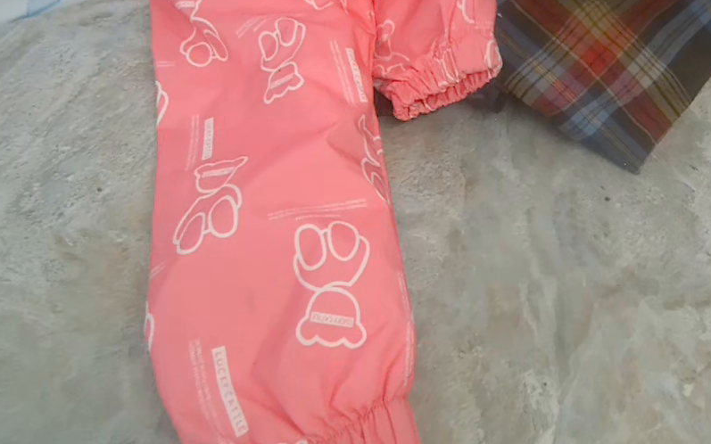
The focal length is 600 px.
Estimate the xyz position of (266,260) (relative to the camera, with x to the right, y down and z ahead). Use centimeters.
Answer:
(-4.0, 1.7, 33.5)

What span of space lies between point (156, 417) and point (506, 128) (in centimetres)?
25.9

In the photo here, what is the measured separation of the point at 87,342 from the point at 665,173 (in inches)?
13.90

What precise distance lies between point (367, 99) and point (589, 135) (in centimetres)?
15.1

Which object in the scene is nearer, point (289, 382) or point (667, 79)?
point (289, 382)

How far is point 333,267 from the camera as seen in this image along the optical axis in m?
0.326

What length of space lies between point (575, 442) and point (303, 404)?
131 mm

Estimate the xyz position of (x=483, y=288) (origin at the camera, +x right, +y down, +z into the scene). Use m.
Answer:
(0.075, 0.037, 0.351)

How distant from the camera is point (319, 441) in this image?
0.290 metres

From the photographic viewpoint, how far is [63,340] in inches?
14.19

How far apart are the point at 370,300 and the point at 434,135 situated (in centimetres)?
15.1

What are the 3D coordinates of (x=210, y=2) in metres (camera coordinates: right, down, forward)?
(-0.097, -0.150, 0.469)

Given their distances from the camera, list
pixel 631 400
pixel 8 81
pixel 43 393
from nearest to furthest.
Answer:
pixel 631 400 < pixel 43 393 < pixel 8 81

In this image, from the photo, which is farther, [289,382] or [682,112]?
[682,112]

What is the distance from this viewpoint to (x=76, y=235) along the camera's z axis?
0.398 m

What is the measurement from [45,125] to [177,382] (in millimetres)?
218

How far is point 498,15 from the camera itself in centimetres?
38.9

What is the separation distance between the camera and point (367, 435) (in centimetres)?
28.8

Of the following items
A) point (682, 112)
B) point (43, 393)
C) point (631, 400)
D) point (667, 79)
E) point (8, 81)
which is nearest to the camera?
point (631, 400)

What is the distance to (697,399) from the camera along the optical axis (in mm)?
297

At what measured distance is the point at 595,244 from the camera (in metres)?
0.360

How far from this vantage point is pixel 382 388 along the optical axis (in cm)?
29.9

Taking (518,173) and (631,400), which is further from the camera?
(518,173)
